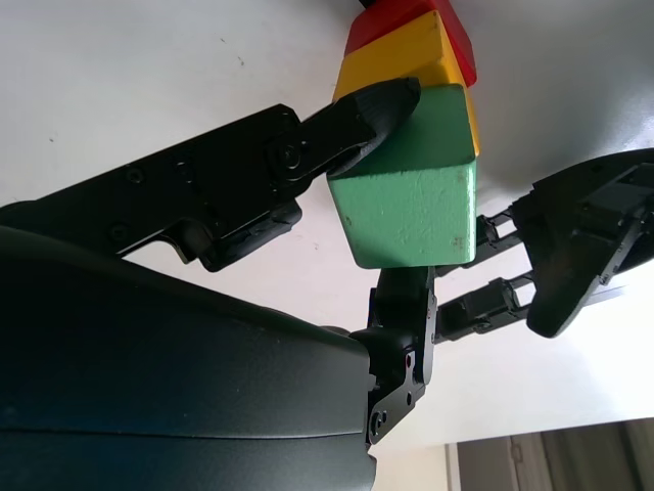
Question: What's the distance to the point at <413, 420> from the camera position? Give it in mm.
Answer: 729 mm

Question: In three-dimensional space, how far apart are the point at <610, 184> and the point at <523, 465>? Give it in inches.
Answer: 86.0 in

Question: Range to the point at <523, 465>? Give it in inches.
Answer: 75.6 in

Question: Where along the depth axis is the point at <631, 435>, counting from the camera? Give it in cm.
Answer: 177.6 cm

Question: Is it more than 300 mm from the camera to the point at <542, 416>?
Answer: yes

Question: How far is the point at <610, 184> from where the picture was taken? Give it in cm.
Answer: 19.2 cm

